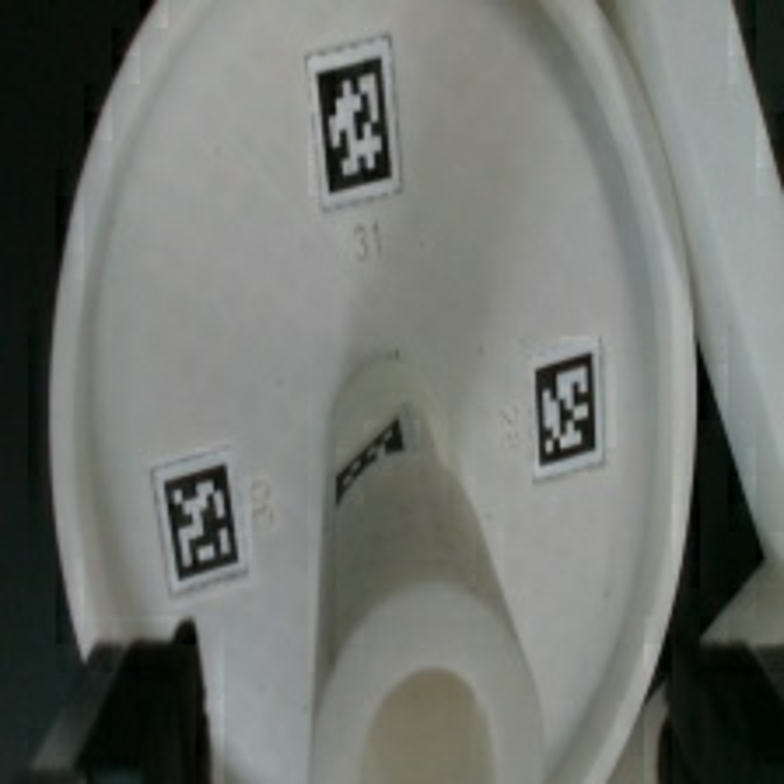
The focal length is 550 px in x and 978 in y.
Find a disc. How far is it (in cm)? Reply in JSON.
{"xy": [456, 246], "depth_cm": 17.5}
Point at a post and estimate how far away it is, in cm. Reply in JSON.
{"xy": [421, 666], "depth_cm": 9.2}
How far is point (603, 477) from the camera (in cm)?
19.2
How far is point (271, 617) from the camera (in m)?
0.19
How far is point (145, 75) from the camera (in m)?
0.15
